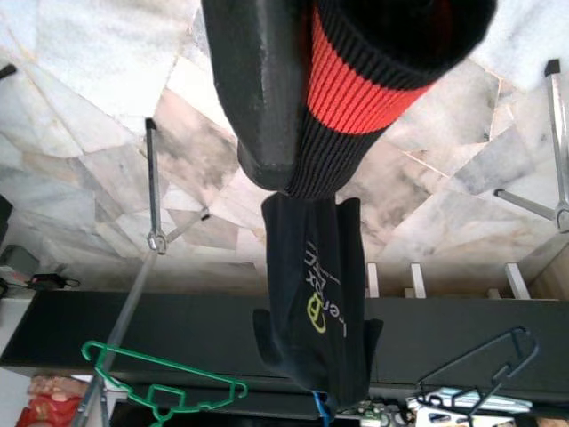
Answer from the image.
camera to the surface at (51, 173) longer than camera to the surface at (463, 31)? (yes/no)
Yes.
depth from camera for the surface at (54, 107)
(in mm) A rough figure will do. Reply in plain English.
Looks like 1032 mm.
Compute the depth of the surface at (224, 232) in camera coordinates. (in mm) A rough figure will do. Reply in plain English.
It's about 1482 mm away.
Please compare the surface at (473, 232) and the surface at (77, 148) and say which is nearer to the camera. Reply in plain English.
The surface at (77, 148) sits closer.
